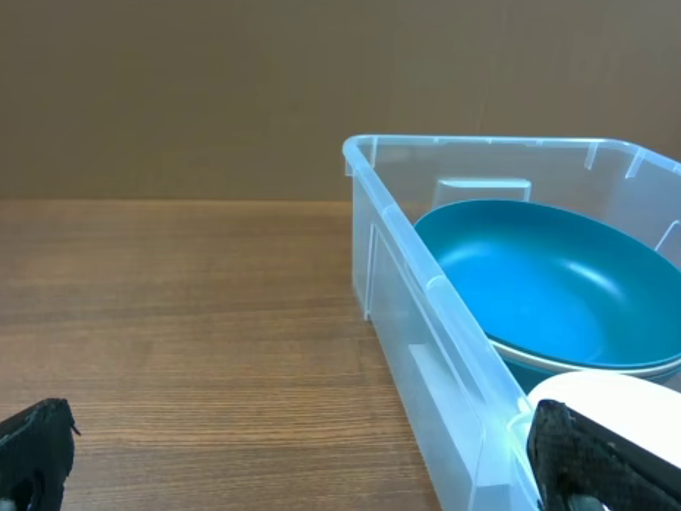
[INFO] shallower of the spot at pixel <201, 97> and the spot at pixel <299, 314>: The spot at pixel <299, 314>.
[INFO] the spot at pixel <410, 114> depth estimate: 58.5 centimetres.
[INFO] the spot at pixel <566, 286> distance from lens: 41.9 centimetres.
[INFO] the spot at pixel <661, 120> z distance from camera: 64.1 centimetres.
